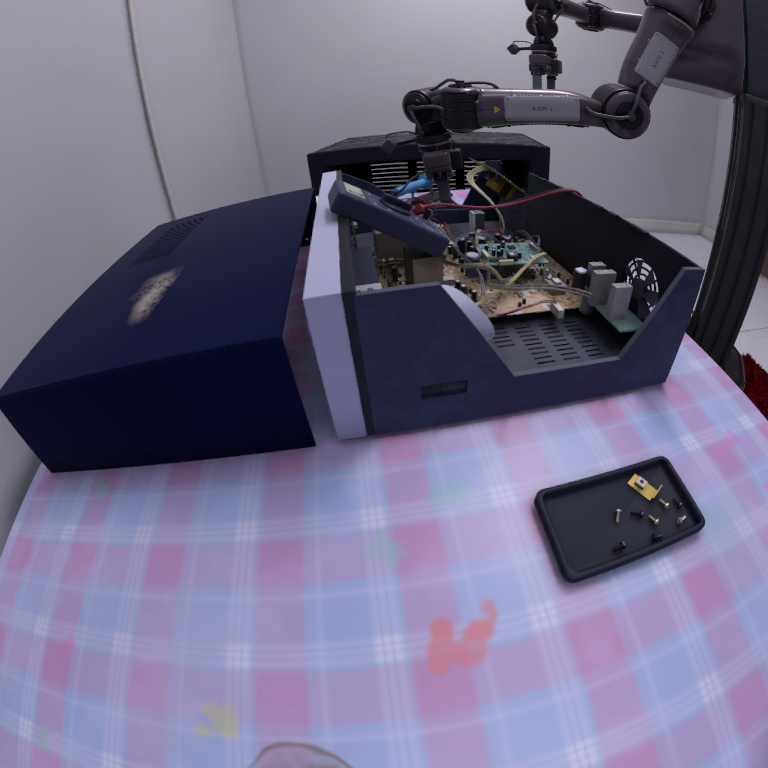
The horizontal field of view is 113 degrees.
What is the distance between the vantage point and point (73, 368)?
252mm

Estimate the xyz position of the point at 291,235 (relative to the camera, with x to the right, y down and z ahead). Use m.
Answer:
(-0.104, -0.167, 0.408)

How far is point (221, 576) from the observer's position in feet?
0.756

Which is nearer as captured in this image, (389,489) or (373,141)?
(389,489)

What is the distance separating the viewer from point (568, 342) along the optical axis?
37.7cm

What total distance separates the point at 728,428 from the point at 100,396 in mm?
560

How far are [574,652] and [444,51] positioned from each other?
2.304 m

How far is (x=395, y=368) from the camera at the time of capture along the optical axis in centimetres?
27.3

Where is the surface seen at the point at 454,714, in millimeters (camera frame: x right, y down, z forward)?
(38, 179, 155)

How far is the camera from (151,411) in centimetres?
27.1

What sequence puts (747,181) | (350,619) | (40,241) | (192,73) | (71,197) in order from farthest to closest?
(192,73)
(747,181)
(71,197)
(40,241)
(350,619)

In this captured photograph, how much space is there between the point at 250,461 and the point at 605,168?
2.662 m

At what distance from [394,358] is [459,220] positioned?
528 millimetres

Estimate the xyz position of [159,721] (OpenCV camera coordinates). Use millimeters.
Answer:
(-138, 208, 147)

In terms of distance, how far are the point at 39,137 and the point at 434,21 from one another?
1973 mm

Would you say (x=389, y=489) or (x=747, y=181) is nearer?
(x=389, y=489)

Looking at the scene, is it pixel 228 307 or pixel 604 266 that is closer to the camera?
pixel 228 307

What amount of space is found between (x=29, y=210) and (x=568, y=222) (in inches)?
29.22

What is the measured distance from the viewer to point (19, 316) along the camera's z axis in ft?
1.109

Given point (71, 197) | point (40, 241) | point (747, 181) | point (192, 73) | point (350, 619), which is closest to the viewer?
point (350, 619)

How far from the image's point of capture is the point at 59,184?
1.300 feet

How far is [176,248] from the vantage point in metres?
0.452

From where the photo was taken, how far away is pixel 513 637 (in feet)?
0.608
